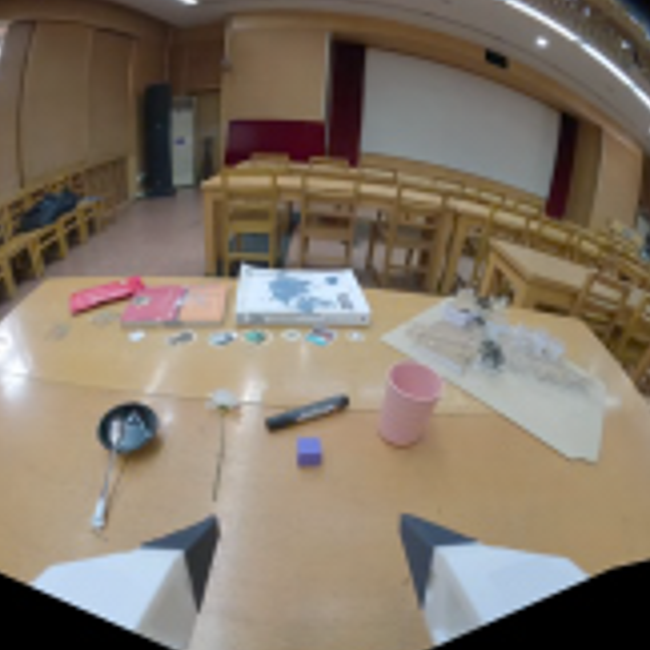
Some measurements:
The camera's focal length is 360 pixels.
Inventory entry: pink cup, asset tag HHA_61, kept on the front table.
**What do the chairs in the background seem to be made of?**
The chairs seem to be made of light-coloured wood.

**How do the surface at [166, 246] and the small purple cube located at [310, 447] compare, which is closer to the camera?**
small purple cube located at [310, 447]

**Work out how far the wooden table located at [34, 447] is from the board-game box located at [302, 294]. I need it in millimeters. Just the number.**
629

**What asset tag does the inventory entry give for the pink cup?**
The asset tag given for the pink cup is HHA_61.

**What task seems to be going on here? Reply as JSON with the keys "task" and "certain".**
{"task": "The open gripper seems to be getting ready to pick up or move one of the items on the table, but which one isn't clear", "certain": false}

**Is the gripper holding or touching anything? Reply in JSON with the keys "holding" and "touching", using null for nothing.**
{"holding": null, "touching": null}

